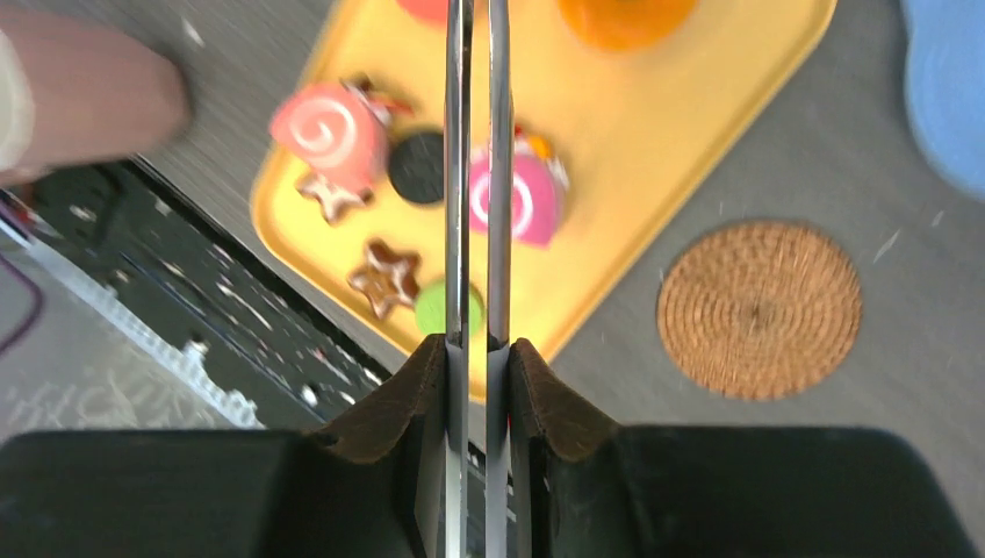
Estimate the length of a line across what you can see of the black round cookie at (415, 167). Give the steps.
Actual size ≈ 4.2 cm
Opposite edges: (415, 131), (415, 204)
Size in pixels = 204 - 131 = 73 px
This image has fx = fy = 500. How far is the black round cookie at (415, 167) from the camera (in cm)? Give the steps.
Distance from the camera = focal length × actual size / size in pixels = 500 × 4.2 / 73 = 28.8 cm
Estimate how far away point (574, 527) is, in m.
0.045
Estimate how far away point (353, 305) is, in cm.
34.1
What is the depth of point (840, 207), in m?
0.264
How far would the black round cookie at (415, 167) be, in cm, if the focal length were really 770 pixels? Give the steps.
Distance from the camera = focal length × actual size / size in pixels = 770 × 4.2 / 73 = 44.3 cm
